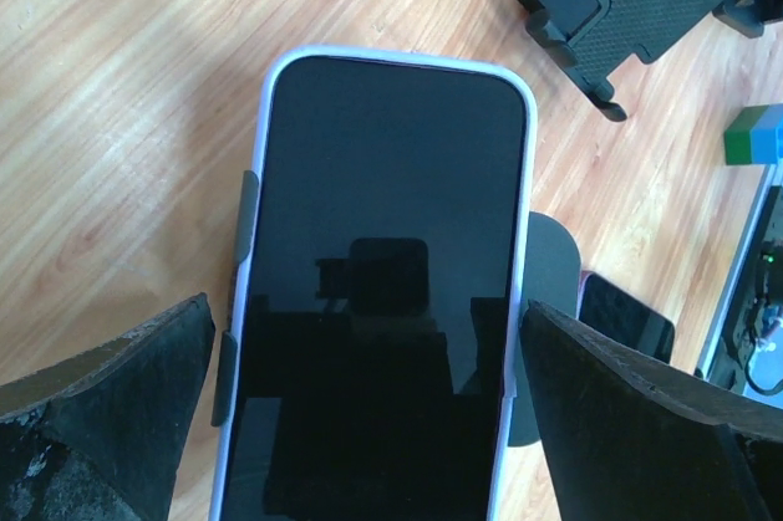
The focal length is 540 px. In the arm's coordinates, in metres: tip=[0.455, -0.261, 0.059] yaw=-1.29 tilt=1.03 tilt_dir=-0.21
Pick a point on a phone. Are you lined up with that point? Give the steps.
Phone: pixel (362, 444)
Spot straight below the gripper: (365, 307)
Gap right in the picture: about -0.008 m
Gap up in the picture: about -0.033 m
Picture right, in the arm's axes = (cos(yaw), sin(yaw)) = (cos(-1.29), sin(-1.29)) = (0.277, -0.961)
Picture up, in the arm's axes = (-sin(yaw), cos(yaw)) = (0.961, 0.277)
Move = gap right * picture right + gap up * picture up = -0.008 * (0.277, -0.961) + (-0.033) * (0.961, 0.277) = (-0.034, -0.001) m
Target = tip + move = (0.455, -0.261) + (-0.034, -0.001) = (0.421, -0.262) m
Distance to move = sqrt((-0.034)^2 + (-0.001)^2) = 0.034 m
Lined up (within 0.02 m)? 0.034 >= 0.02, so no
